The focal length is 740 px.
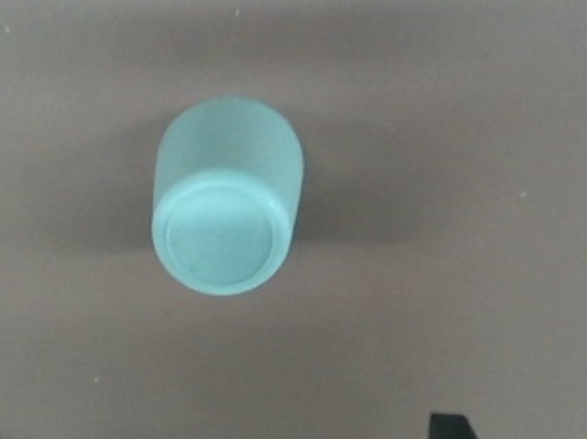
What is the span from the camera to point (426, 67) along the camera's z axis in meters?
0.353

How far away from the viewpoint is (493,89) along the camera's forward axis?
0.359 metres

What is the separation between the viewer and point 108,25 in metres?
0.339

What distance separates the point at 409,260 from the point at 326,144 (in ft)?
0.259

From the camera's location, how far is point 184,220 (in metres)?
0.291

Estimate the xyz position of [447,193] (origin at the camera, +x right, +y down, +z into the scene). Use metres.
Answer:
(0.079, -0.014, 0.380)

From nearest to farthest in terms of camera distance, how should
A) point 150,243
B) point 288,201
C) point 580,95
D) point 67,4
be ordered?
point 288,201, point 67,4, point 580,95, point 150,243

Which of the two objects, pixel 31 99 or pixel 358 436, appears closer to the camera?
pixel 31 99

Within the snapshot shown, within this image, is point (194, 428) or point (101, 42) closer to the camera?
point (101, 42)

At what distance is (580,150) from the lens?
373mm

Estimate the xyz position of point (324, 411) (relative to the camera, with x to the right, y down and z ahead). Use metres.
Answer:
(0.018, 0.110, 0.432)

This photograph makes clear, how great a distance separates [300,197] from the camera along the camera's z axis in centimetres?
37.8

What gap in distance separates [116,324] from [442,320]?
17.9 cm

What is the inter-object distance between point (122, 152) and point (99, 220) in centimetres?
4.0

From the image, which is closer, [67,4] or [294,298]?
[67,4]

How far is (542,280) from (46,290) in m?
0.267

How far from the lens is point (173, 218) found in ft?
0.954

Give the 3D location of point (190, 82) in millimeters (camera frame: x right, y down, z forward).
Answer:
(-50, -67, 352)

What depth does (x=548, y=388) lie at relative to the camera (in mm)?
431

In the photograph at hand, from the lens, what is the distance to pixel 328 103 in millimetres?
359

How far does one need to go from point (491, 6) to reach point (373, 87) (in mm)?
67

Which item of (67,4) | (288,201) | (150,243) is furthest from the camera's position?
(150,243)
